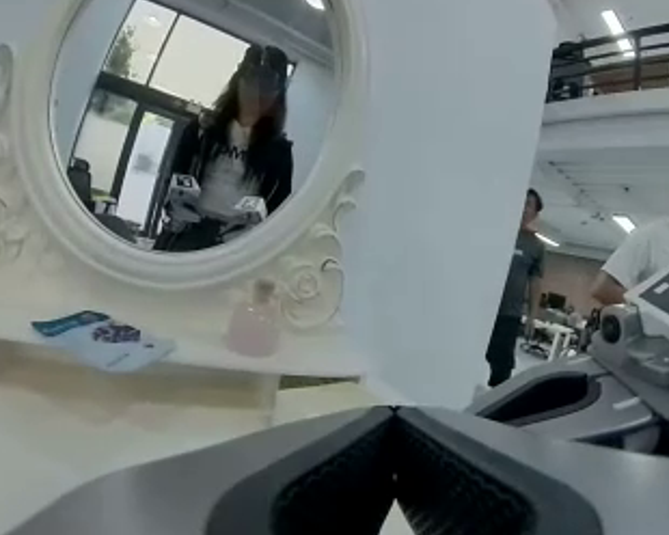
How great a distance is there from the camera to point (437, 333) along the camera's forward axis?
2.586 feet

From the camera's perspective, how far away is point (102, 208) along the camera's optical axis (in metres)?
0.452

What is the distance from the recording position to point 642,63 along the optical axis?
1841 mm

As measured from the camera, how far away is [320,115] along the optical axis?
55.6cm

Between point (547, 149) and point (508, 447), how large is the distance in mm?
3441

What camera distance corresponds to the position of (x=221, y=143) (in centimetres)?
51.4

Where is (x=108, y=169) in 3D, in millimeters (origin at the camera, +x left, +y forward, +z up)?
(344, 448, 140)

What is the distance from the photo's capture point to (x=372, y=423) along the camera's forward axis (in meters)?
0.088

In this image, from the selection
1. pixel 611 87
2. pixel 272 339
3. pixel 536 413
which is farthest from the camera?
pixel 611 87

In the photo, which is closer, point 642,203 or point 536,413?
point 536,413

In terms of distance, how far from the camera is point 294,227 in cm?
54.4

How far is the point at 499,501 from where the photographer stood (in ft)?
0.173

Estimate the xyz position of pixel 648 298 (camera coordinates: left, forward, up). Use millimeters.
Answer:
(-171, 129, -21)

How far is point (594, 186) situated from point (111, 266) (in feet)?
15.972

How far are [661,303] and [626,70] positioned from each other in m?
3.775

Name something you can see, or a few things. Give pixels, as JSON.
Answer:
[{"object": "oval mirror", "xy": [195, 106]}]

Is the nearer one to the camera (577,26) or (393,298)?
(393,298)

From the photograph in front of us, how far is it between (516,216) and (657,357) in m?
0.878
